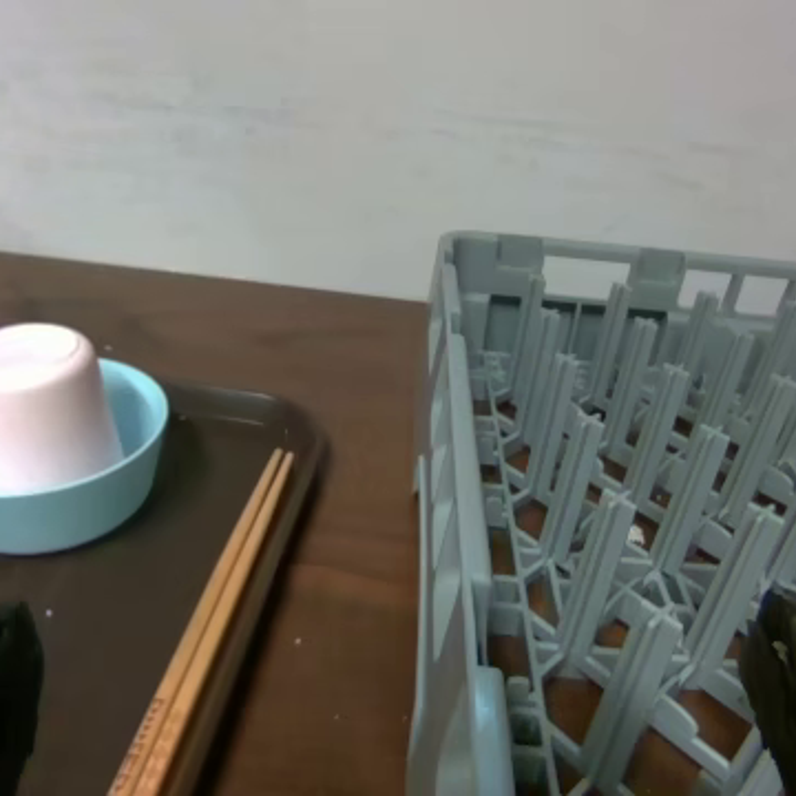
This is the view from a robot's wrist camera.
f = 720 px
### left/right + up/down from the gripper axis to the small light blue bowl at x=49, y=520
The alignment correction needed for the small light blue bowl at x=49, y=520 in the tool frame is 145 millimetres to the left and 107 millimetres down.

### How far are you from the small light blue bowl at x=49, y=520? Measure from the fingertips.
The small light blue bowl at x=49, y=520 is 260 millimetres away.

